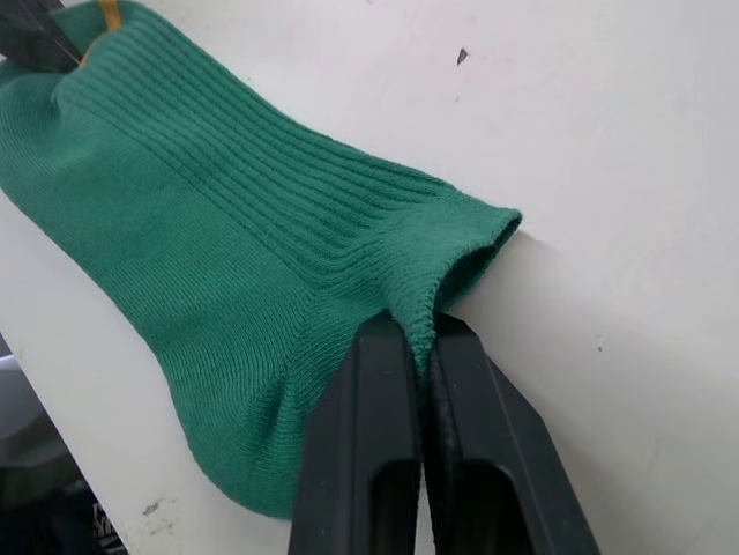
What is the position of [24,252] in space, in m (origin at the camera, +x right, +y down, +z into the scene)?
(-0.108, -0.007, 0.140)

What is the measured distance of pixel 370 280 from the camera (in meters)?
0.103

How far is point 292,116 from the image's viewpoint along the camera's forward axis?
139 millimetres

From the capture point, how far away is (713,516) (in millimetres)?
84

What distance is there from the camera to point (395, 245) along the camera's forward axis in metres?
0.103

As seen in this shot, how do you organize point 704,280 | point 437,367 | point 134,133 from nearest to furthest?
point 437,367 → point 704,280 → point 134,133

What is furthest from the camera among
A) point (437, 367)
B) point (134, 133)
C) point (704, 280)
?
point (134, 133)

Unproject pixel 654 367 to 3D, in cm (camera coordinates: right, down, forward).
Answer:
(6.0, 1.9, 9.4)

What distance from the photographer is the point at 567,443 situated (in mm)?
92

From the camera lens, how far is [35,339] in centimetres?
12.7

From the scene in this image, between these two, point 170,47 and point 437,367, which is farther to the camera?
point 170,47

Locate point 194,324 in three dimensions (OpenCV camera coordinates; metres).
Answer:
(-0.045, 0.012, 0.115)

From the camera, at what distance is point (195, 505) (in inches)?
3.96

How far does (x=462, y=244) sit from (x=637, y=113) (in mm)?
68

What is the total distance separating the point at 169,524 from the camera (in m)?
0.101

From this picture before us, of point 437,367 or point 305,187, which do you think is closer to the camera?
point 437,367

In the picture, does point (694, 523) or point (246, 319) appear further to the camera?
point (246, 319)

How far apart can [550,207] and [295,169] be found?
2.72 inches

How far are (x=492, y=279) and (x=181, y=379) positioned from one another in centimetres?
7.9

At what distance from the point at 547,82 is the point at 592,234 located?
0.166 feet

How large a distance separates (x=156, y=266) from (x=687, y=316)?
0.132 m

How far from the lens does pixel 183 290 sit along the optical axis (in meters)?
0.120

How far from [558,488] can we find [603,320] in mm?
54
